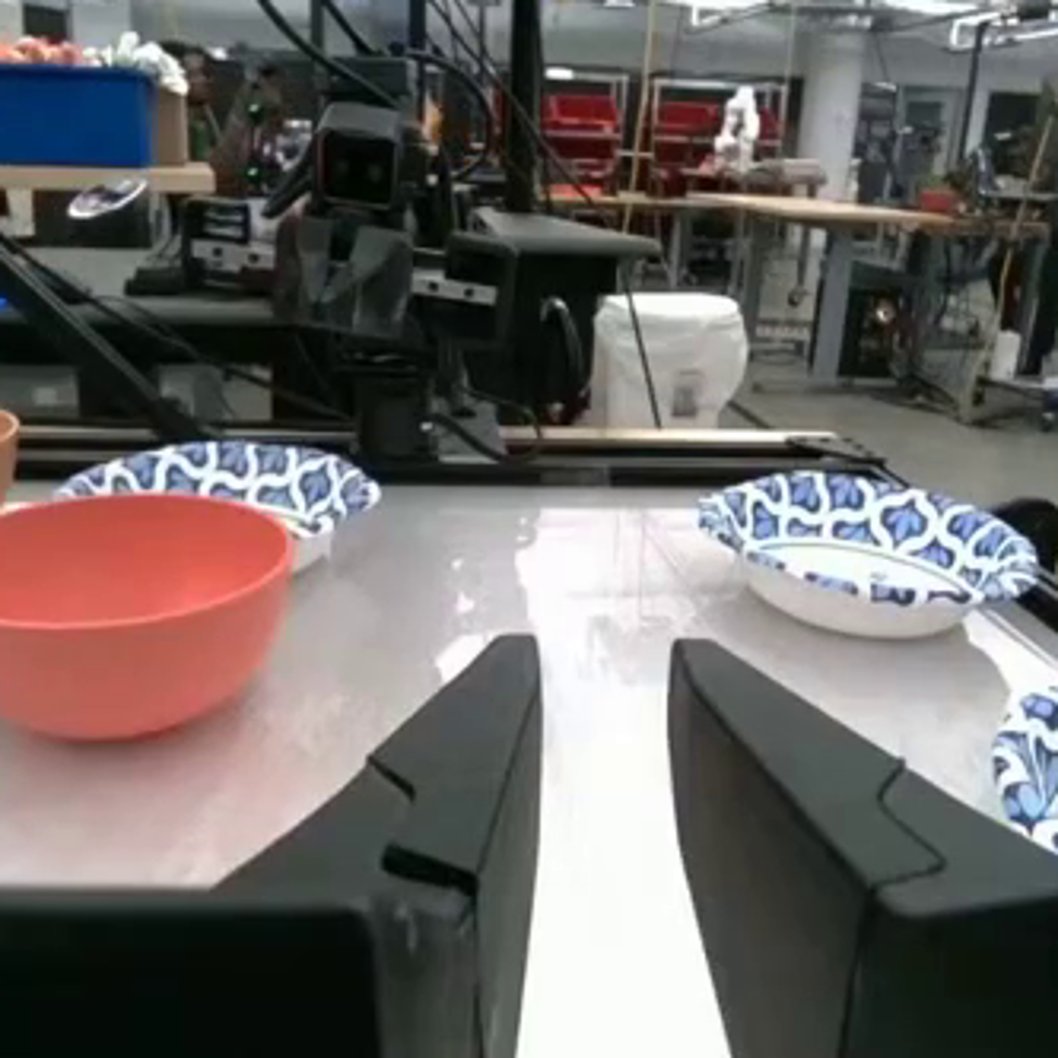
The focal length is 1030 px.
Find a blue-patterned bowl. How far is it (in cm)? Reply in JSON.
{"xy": [875, 554], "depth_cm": 63.4}
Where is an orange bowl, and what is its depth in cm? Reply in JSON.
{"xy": [131, 627], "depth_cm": 38.7}
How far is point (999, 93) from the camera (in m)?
4.41
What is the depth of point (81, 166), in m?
2.60
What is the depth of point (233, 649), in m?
0.42
